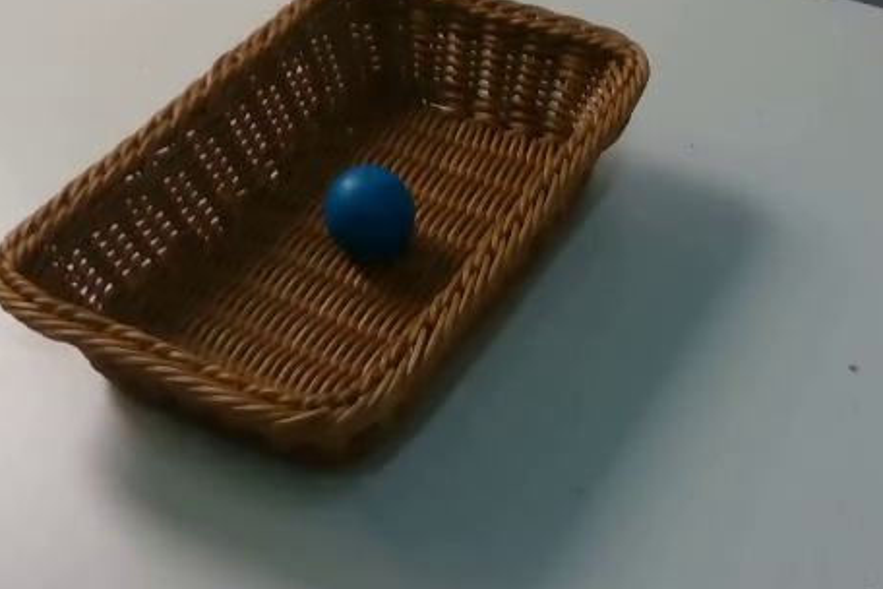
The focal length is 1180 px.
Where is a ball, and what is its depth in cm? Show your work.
Location: (370, 210)
Opposite edges: (365, 163), (373, 265)
Size in the image = √((373 - 365)² + (265 - 163)²) = 102 px
Real size ≈ 4.8 cm
Distance from the camera = focal length · real size / size in the image = 1180 · 4.8 / 102 = 55.5 cm
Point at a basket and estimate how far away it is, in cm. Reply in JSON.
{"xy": [270, 301], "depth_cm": 56.1}
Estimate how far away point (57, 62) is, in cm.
72.0
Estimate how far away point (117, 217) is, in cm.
54.5
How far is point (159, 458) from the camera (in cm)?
51.1
